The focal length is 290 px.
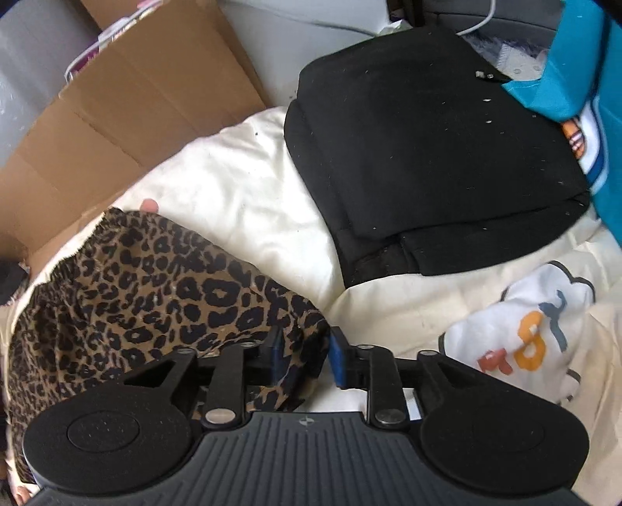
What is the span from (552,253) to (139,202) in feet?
1.557

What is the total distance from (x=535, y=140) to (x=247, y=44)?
0.337 metres

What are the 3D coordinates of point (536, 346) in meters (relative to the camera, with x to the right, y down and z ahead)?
(0.153, 0.054, 0.143)

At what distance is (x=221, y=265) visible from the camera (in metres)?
0.231

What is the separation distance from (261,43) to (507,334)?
39.6 cm

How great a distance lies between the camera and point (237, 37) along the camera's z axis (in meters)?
0.265

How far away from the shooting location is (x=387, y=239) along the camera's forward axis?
201 mm

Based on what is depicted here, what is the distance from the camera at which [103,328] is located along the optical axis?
0.826ft

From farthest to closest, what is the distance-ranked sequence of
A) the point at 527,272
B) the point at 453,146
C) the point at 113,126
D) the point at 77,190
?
the point at 77,190 → the point at 113,126 → the point at 453,146 → the point at 527,272

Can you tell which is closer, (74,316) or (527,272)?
(527,272)

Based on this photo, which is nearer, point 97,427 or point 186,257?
point 97,427

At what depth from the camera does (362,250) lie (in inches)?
8.20

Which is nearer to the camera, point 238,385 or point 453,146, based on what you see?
point 238,385

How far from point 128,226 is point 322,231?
269 millimetres

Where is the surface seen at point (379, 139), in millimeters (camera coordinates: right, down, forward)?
(59, -103, 217)

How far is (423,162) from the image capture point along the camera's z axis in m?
0.199

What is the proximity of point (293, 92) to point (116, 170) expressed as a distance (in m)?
0.319

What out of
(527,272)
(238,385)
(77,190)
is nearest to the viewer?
(238,385)

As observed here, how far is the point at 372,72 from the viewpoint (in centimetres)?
24.6

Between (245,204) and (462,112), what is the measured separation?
22.7 centimetres

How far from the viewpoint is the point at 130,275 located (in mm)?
287

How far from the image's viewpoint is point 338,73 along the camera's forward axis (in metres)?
0.266

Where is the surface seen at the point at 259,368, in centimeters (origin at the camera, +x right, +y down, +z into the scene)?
(-1.5, 3.2, 8.8)
